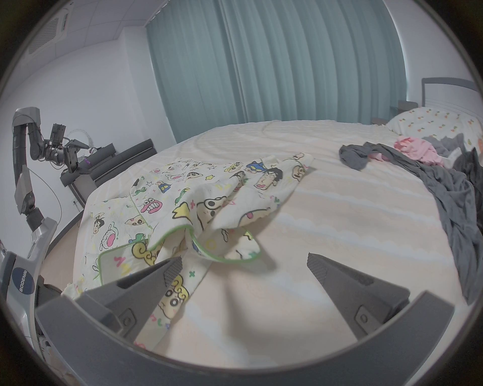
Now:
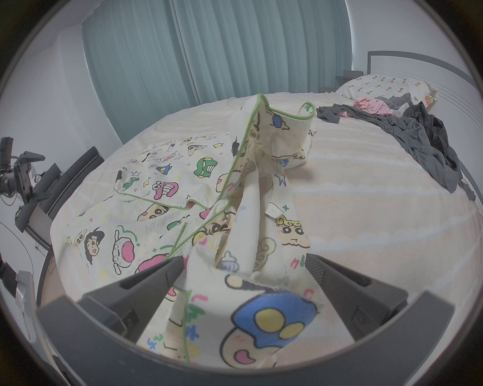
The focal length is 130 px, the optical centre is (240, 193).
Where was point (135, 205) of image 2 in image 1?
[130, 211]
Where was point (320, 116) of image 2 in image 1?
[339, 157]
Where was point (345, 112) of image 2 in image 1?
[379, 154]
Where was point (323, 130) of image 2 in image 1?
[328, 178]
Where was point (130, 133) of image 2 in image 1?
[183, 136]
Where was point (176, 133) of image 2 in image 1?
[201, 152]
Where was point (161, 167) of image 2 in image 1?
[166, 184]
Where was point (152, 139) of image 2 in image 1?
[184, 151]
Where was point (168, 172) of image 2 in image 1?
[166, 191]
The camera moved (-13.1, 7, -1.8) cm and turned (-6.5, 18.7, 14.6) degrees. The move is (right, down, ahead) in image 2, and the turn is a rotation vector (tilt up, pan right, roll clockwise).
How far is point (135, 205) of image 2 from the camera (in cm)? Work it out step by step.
Match in image 1: (130, 211)
Lens distortion: too large to triangulate
Estimated depth ≈ 17.2 cm
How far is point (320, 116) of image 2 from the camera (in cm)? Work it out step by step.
Match in image 1: (339, 157)
Lens distortion: too large to triangulate
Estimated depth ≈ 32.9 cm
